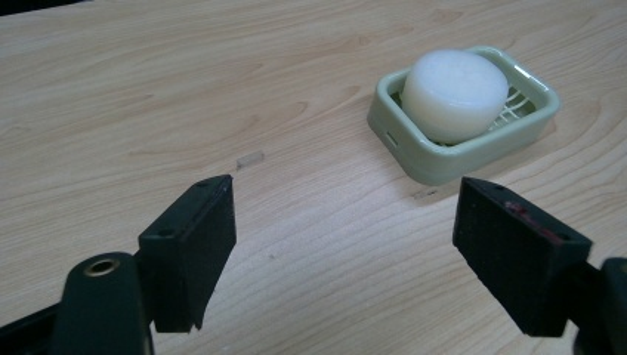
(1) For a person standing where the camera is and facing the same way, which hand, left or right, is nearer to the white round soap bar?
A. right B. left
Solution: A.
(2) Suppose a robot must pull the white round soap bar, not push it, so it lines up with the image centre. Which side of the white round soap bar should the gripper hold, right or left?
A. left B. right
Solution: A.
